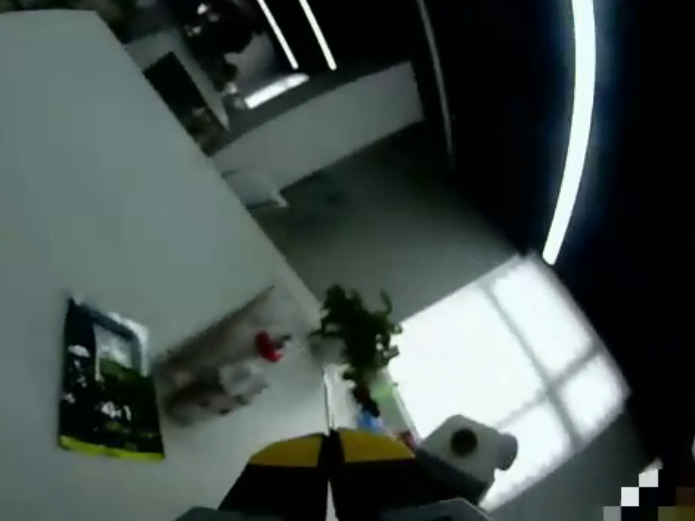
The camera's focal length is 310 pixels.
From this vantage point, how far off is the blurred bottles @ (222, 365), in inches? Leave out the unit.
12.2
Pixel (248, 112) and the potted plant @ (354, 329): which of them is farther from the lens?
pixel (248, 112)
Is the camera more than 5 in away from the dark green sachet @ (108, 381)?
yep
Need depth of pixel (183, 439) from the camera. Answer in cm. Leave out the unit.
27.2
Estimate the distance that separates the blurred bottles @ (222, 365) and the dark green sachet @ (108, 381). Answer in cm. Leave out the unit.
12.9
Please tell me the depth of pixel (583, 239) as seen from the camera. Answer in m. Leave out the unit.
2.275
